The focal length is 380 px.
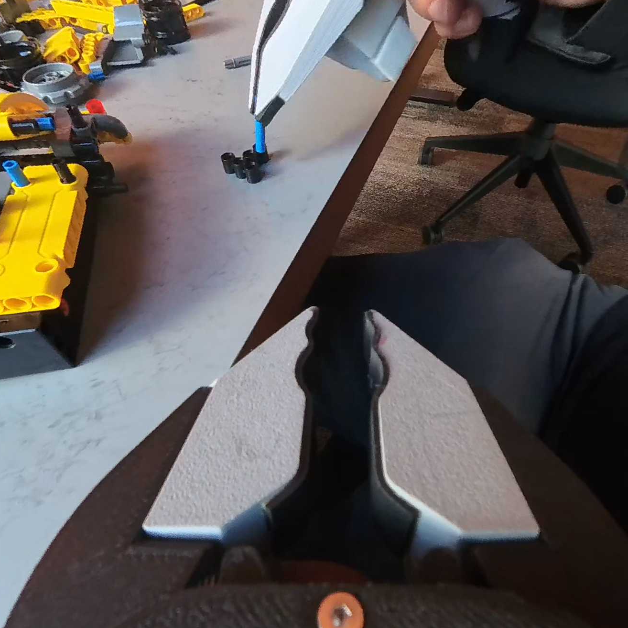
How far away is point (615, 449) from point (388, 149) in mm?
1437

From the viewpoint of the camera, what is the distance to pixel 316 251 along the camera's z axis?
197 millimetres

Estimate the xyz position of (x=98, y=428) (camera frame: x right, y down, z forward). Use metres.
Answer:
(-0.072, 0.040, 0.134)

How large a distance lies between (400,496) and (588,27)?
253 millimetres

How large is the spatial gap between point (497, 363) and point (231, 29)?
337 mm

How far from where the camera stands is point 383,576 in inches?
6.88

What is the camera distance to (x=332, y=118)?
24.9cm

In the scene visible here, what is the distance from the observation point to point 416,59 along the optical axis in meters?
0.308

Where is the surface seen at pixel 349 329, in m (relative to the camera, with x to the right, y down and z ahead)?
(0.030, 0.014, 0.302)

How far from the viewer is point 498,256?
29.9 cm

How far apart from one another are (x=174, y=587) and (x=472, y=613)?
0.138 ft

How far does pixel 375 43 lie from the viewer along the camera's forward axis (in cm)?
18.2

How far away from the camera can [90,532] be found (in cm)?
6.4

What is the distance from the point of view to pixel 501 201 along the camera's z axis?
1.205 metres

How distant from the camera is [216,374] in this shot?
143 millimetres

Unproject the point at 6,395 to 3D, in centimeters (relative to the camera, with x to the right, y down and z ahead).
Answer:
(-10.9, 3.0, 14.6)
